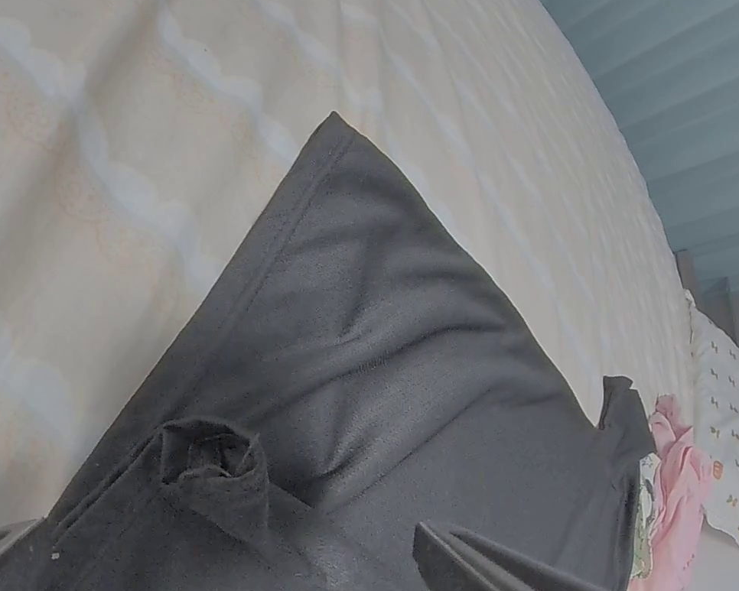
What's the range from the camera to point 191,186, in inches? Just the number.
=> 5.8
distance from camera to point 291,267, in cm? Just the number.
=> 16.5
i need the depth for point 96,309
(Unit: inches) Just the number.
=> 4.4
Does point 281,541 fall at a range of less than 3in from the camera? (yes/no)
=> no
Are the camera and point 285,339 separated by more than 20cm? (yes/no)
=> no
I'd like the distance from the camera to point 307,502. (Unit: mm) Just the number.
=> 144
